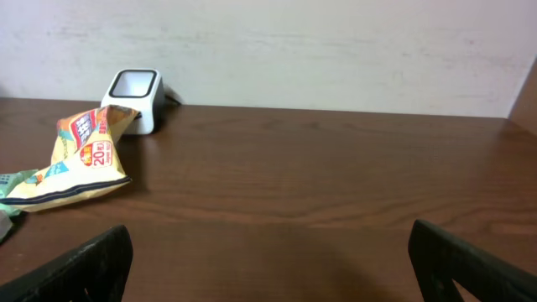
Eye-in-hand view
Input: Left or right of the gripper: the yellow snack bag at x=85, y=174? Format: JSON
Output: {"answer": "left"}
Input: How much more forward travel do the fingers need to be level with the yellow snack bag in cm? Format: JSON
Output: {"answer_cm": 19.1}
